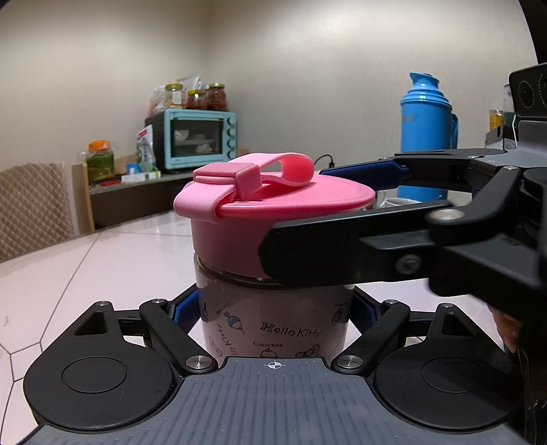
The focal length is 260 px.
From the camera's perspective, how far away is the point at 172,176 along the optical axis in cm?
102.5

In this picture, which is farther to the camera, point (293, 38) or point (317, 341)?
point (293, 38)

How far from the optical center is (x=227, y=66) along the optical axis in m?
1.285

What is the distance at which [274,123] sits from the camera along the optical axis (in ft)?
3.987

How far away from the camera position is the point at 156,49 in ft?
3.573

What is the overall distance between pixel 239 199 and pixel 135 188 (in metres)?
1.256

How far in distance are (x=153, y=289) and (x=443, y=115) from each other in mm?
589

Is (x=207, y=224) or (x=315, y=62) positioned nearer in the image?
(x=207, y=224)

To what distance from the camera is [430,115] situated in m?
0.408

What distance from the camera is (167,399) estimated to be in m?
0.047

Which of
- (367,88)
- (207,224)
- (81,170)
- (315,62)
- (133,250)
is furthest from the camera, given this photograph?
(315,62)

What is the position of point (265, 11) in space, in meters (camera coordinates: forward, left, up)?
(1.048, 0.048, 1.188)

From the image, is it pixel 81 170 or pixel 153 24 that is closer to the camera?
pixel 81 170

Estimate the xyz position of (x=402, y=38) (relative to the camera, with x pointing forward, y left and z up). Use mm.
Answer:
(750, -531, 777)

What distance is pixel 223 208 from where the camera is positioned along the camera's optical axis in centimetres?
7.9

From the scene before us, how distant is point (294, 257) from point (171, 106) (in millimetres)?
1223

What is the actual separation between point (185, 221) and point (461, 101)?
104.6 cm

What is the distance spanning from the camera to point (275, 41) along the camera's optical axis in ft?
3.534

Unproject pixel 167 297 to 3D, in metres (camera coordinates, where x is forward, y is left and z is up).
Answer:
(0.264, 0.121, -0.081)

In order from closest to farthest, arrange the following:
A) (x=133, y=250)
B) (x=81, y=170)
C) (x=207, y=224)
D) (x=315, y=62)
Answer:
1. (x=207, y=224)
2. (x=133, y=250)
3. (x=81, y=170)
4. (x=315, y=62)

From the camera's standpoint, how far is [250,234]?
0.080 meters

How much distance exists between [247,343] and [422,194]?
1.596 feet

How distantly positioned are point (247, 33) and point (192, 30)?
39.3 centimetres
